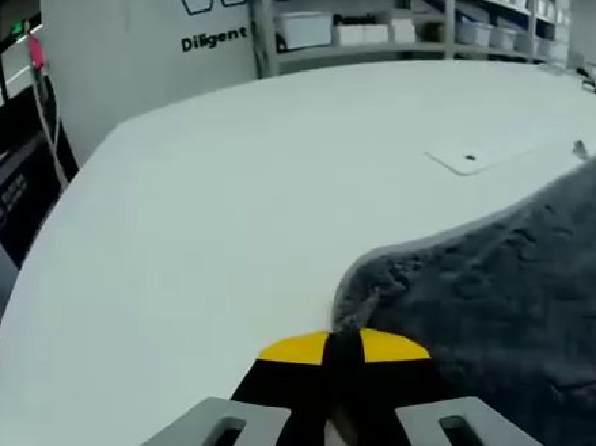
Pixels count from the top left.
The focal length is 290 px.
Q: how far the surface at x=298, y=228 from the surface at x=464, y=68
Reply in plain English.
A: The surface at x=298, y=228 and the surface at x=464, y=68 are 32.7 inches apart.
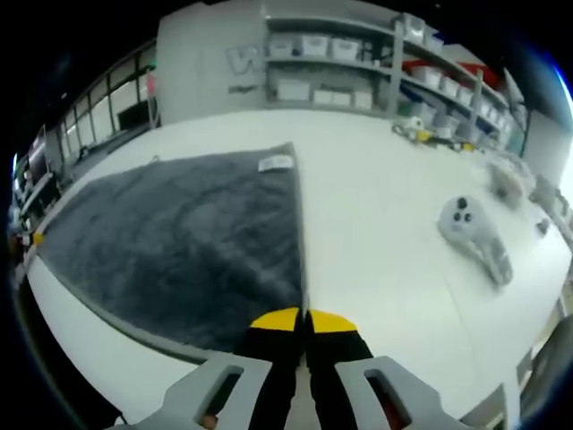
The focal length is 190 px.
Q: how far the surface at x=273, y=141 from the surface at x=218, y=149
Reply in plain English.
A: The surface at x=273, y=141 and the surface at x=218, y=149 are 5.0 inches apart.
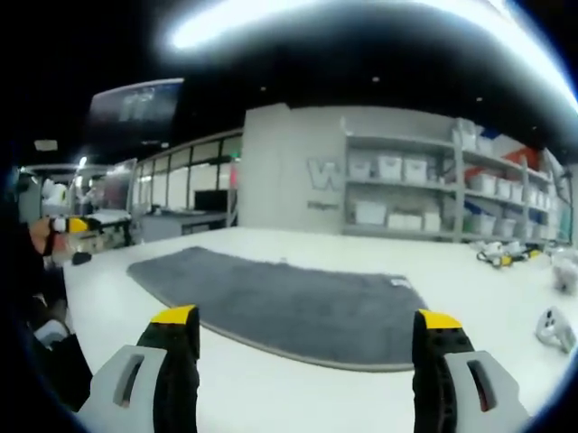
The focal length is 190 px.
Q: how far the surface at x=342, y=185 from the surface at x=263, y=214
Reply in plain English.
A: The surface at x=342, y=185 and the surface at x=263, y=214 are 52.0 inches apart.
